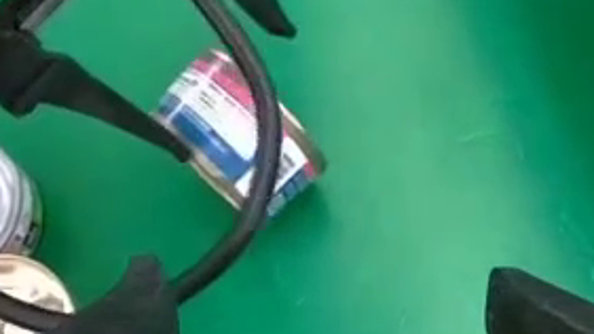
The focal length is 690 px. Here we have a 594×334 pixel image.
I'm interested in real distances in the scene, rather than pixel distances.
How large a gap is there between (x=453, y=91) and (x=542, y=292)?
30.2cm

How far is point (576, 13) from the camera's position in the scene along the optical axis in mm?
400

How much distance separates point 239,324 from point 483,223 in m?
0.13

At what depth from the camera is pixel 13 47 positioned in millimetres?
231

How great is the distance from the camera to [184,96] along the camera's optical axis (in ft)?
0.98

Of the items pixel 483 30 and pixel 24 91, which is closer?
pixel 24 91

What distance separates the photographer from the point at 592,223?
34.7 centimetres

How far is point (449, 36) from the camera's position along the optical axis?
0.40 m

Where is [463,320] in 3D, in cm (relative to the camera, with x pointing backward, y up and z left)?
(-33.3, -7.4, -8.0)

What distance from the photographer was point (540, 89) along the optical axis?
38.2cm

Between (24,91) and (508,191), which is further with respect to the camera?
(508,191)

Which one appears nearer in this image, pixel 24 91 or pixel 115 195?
pixel 24 91

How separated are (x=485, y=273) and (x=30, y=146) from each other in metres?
0.26

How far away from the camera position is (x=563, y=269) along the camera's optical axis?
0.34 meters

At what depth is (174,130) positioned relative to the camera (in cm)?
30.0

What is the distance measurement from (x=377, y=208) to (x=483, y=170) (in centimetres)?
6.0

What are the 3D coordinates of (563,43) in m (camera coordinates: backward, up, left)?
(-0.392, 0.070, -0.150)

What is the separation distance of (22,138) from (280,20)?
0.631 feet

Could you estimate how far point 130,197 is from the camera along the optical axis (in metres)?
0.38

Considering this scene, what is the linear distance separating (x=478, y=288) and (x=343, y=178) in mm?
90

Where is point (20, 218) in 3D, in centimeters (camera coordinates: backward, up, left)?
(-35.0, -2.7, 14.4)
